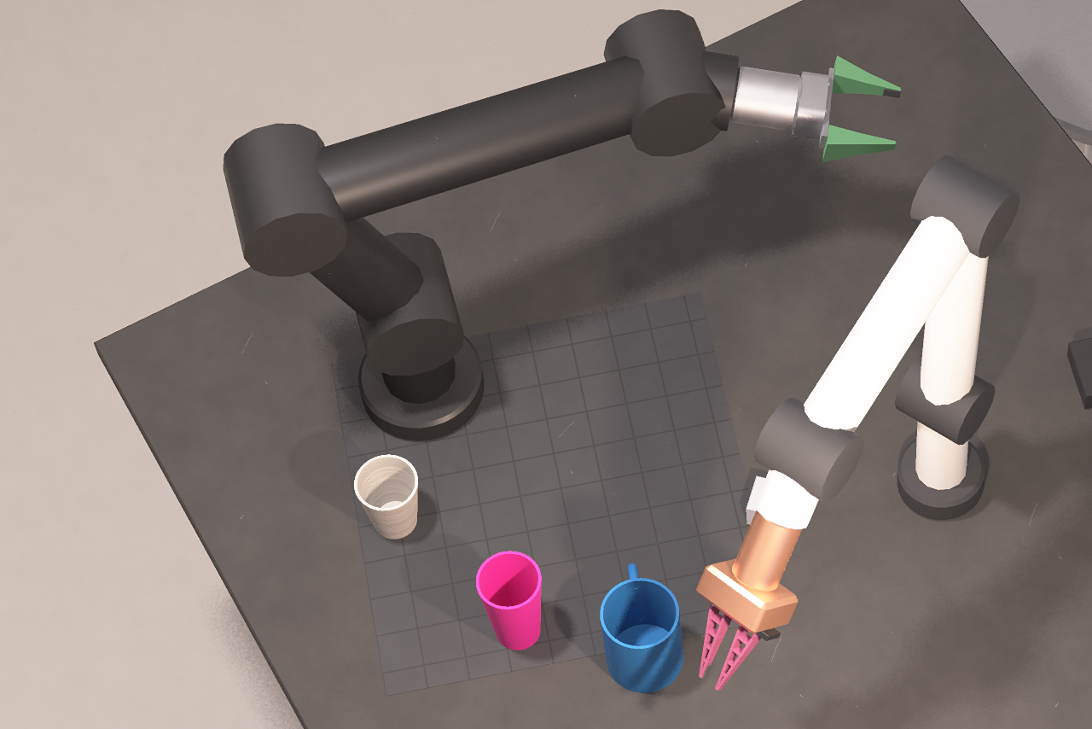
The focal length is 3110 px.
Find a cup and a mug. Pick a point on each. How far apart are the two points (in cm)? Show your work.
Cup: at (389, 494), depth ≈ 332.6 cm
Mug: at (641, 633), depth ≈ 322.8 cm
Gap in the image plane ≈ 30.1 cm
Depth gap = 332.6 − 322.8 = 9.8 cm
Distance = √(gap in the image plane² + depth gap²) = √(30.1² + 9.8²) = 31.7 cm
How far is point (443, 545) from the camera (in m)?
3.307
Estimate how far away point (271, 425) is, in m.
3.404
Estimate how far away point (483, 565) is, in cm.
316.4
